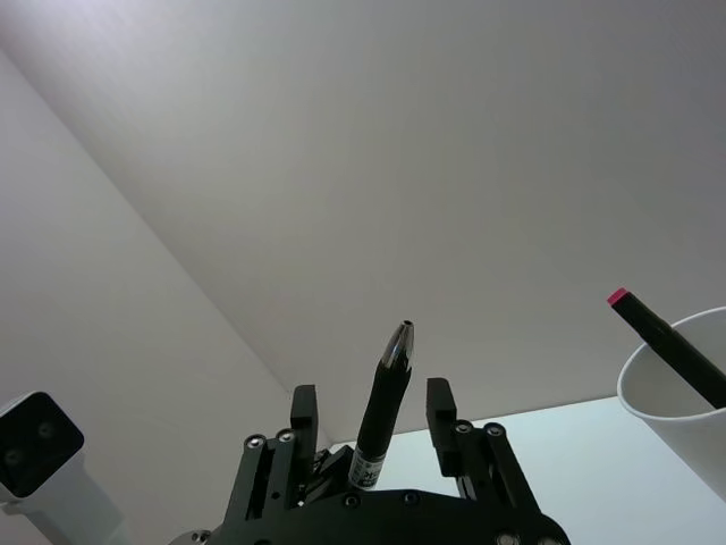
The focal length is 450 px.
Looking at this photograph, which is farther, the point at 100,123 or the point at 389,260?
the point at 100,123

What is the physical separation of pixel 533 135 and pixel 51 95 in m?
0.947

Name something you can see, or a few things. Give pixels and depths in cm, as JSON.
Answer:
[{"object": "pen", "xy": [385, 397], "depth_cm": 15.2}]

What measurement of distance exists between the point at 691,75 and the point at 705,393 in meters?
0.193

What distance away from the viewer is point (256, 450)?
0.147m

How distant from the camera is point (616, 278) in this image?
377mm

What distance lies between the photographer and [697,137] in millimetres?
292

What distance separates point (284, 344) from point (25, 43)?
2.416ft

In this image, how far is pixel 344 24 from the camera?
405mm

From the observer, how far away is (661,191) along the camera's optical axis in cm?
32.1

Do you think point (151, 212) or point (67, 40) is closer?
point (67, 40)

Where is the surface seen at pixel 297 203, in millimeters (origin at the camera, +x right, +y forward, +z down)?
(-81, 583, -90)

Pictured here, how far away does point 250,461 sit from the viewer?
0.469ft

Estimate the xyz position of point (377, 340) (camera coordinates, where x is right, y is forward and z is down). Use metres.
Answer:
(0.024, 0.638, 0.096)

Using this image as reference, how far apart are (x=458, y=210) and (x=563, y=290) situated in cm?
12.3

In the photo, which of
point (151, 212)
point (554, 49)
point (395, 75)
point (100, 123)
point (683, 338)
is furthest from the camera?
point (151, 212)

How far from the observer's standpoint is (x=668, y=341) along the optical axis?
0.254m

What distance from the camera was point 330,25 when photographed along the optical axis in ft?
1.357
